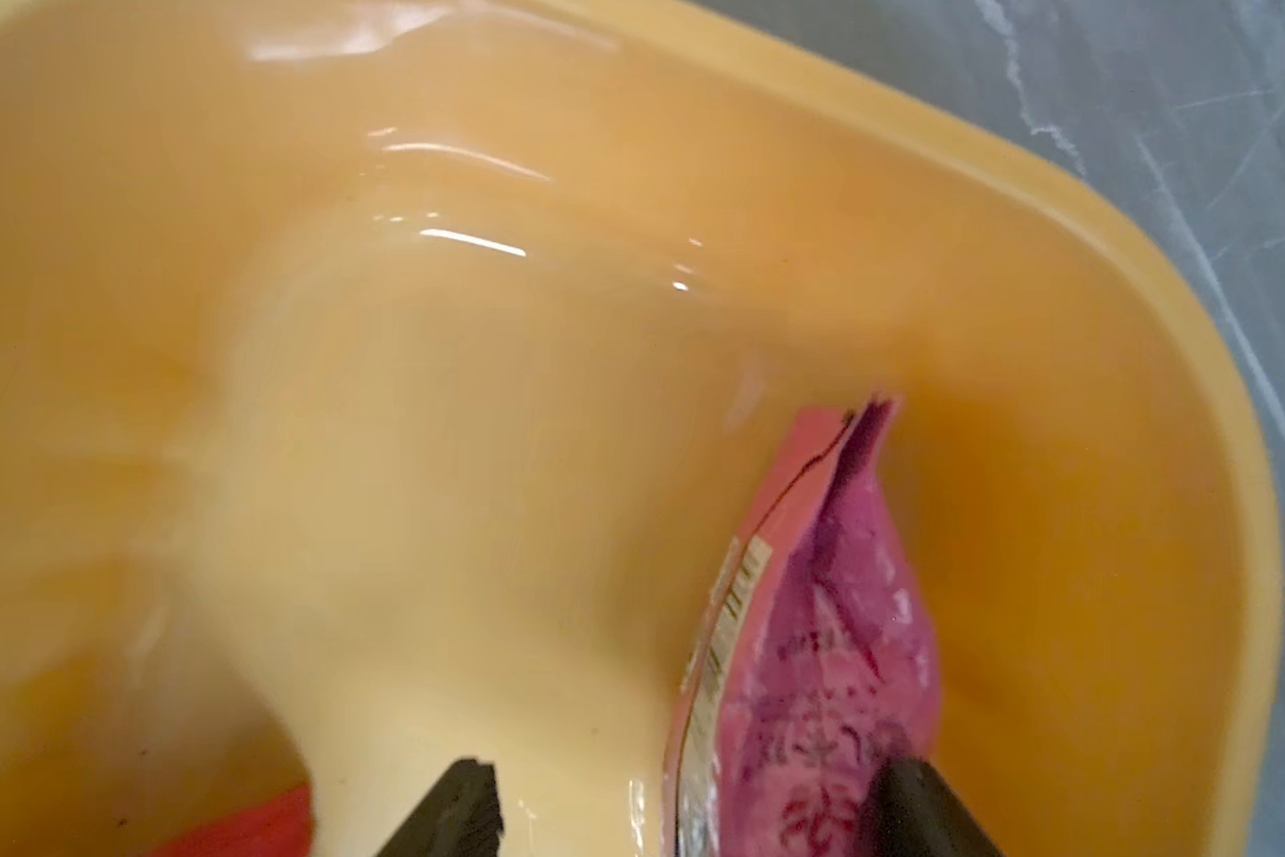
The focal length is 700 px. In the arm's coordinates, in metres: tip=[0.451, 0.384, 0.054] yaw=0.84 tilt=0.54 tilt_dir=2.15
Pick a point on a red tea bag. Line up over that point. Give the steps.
Red tea bag: pixel (810, 688)
Going straight down, the gripper lands at: (678, 798)
Error right in the picture ≈ 0.014 m
Error up in the picture ≈ 0.017 m
Picture right, in the arm's axes = (cos(yaw), sin(yaw)) = (cos(0.84), sin(0.84)) = (0.667, 0.745)
Picture up, in the arm's axes = (-sin(yaw), cos(yaw)) = (-0.745, 0.667)
Move = error right × picture right + error up × picture up = 0.014 × (0.667, 0.745) + 0.017 × (-0.745, 0.667) = (-0.003, 0.022) m
Target = tip + move = (0.451, 0.384) + (-0.003, 0.022) = (0.448, 0.406) m
Length of the move = √((-0.003)² + 0.022²) = 0.022 m
Lined up before the move (within 0.02 m)? 0.022 ≥ 0.02, so no
